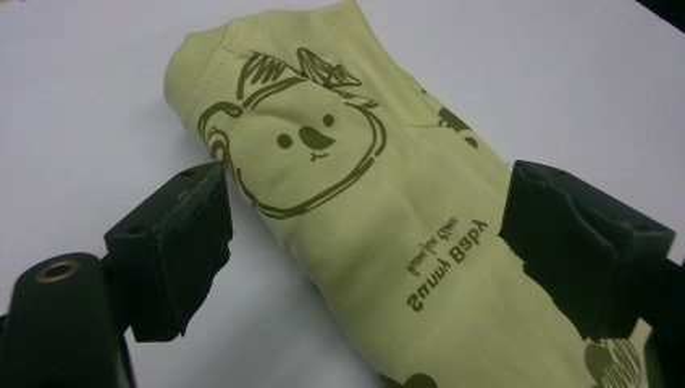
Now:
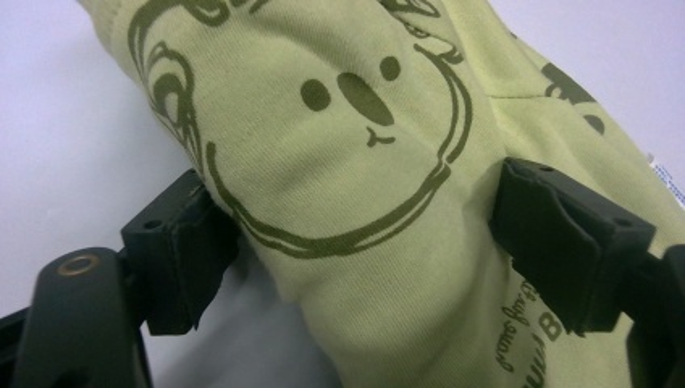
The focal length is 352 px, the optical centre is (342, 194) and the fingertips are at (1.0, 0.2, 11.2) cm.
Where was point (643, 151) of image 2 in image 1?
[503, 159]
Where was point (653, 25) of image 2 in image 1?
[521, 81]
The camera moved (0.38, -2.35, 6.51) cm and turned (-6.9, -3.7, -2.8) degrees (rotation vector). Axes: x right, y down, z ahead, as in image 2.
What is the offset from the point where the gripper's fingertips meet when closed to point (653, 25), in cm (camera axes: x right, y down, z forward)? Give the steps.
In image 1: (521, 81)
Lens distortion: small
With the camera's turn undone = (521, 81) rotated by (6.9, 3.7, 2.8) degrees = (567, 37)
Disparity in x = 567 - 653 = -86 px
Pixels from centre = 567 - 342 = 225 px
Depth = (focal length * move right - pixels from centre * move ahead) / disparity = (352 * 0.38 - 225 * 6.51) / (-86) = (133.76 - 1464.75) / (-86) = -1330.99 / (-86) = 15.5 cm
Right of the camera = (x - centre x) * depth / focal length = (653 - 342) * 15.5 / 352 = 13.7 cm
Down from the camera = (y - centre y) * depth / focal length = (25 - 194) * 15.5 / 352 = -7.4 cm
From the fingertips = (right, down, depth) - fingertips = (13.7, -7.4, 15.5) - (1.0, 0.2, 11.2) = (12.7, -7.6, 4.3) cm
Between the fingers? no
